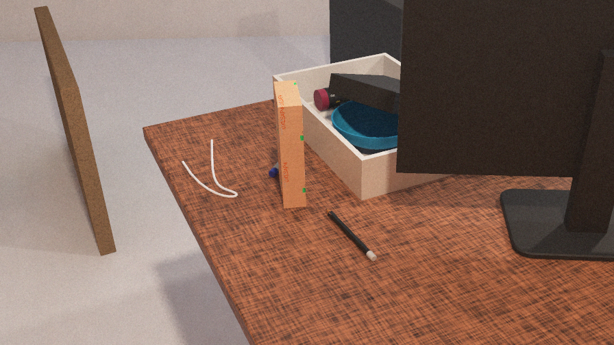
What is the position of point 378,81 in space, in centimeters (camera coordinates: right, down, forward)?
(13.0, -16.4, 119.4)

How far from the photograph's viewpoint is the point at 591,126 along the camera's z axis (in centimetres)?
87.1

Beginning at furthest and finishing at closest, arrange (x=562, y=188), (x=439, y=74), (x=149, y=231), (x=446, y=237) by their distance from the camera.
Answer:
(x=149, y=231) → (x=562, y=188) → (x=446, y=237) → (x=439, y=74)

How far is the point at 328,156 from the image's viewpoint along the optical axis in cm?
114.9

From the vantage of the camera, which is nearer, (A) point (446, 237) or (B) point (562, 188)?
(A) point (446, 237)

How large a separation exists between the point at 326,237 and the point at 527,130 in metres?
0.325

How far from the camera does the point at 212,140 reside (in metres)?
1.248

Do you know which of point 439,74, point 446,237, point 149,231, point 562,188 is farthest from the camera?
point 149,231

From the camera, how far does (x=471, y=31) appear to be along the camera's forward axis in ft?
2.779

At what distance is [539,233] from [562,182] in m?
0.174

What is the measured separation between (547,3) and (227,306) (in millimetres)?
1369

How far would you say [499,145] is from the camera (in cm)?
92.8

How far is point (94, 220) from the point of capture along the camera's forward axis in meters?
2.076

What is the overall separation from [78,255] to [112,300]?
274 mm

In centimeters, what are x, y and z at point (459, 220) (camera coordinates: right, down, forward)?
(23.4, 7.3, 101.1)

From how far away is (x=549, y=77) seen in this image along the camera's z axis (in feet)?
2.850

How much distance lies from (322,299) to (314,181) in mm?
292

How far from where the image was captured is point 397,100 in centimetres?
110.3

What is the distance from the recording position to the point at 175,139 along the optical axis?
126.2cm

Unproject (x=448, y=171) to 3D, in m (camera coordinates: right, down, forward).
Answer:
(0.206, -0.001, 0.959)

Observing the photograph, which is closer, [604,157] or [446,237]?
[604,157]

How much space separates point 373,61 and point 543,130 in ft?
1.807
